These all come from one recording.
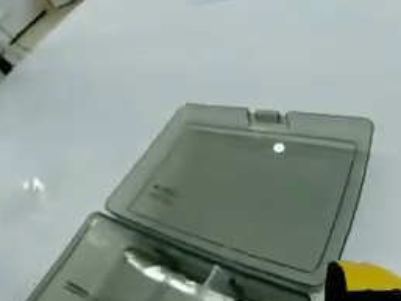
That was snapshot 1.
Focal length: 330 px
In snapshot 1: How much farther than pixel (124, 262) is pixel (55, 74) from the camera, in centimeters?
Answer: Roughly 31.0 cm.
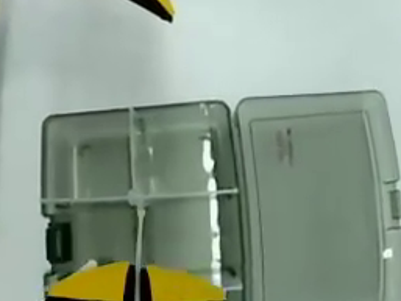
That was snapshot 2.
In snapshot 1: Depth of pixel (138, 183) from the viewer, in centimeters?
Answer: Roughly 24.5 cm.
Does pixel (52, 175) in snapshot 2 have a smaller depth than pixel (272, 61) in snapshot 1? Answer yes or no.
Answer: Yes.
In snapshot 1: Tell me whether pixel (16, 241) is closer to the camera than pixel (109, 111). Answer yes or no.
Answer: Yes.
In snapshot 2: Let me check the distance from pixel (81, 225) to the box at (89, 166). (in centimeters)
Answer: Roughly 4.3 cm.
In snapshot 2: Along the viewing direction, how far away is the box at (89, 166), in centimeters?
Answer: Roughly 22.6 cm.
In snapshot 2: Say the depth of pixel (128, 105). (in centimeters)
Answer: Roughly 23.6 cm.
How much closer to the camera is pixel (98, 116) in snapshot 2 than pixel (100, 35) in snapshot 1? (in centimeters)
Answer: 39.5 cm.
